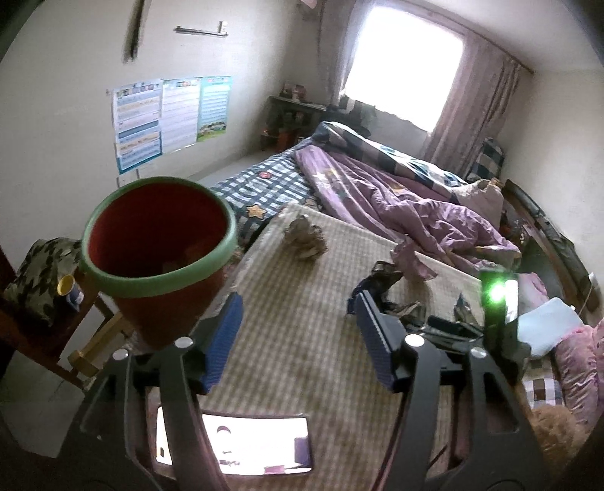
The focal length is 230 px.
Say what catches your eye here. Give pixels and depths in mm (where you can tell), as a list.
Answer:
- lit phone (234, 442)
- purple quilt (396, 193): 1406 mm
- checked tabletop (302, 340): 266 mm

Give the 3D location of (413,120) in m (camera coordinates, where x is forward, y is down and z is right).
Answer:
(2.302, -1.402, 1.354)

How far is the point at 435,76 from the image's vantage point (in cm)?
187.4

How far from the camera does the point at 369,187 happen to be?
129.9 centimetres

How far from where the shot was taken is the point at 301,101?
8.484 ft

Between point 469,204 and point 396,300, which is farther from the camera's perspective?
point 469,204

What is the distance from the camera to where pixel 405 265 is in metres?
0.327

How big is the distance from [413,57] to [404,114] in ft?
2.539

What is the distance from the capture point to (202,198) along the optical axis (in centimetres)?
36.7

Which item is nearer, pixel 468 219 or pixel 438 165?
pixel 468 219

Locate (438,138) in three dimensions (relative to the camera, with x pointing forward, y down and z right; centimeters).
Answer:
(222.3, -117.0, 164.1)

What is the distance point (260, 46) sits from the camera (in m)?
1.708

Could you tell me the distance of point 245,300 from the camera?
0.290m

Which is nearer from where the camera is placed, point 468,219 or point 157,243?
point 157,243

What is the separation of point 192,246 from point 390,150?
1.880 metres

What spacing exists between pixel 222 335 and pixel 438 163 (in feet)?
9.775

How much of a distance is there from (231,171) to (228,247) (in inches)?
84.50

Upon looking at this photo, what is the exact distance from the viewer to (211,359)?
0.073 m
